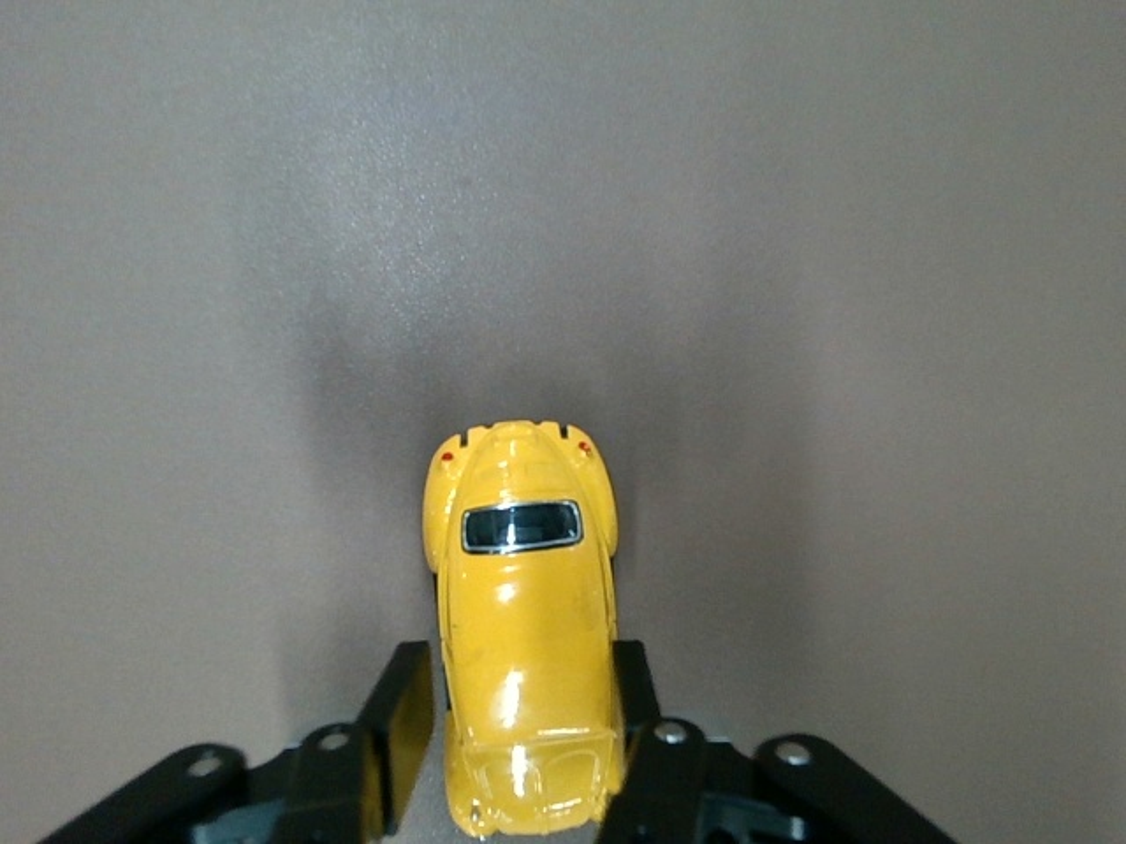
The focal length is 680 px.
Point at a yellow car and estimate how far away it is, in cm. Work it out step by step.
Pixel: (518, 502)
Edge pixels: (441, 635), (614, 619)
Size in pixels = sqrt((614 - 441)**2 + (635 - 619)**2) = 174 px
True size ~ 4.0 cm
Distance = focal length * true size / size in pixels = 680 * 4.0 / 174 = 15.6 cm
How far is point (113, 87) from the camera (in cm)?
16.0
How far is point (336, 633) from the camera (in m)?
0.180
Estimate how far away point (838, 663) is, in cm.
19.4
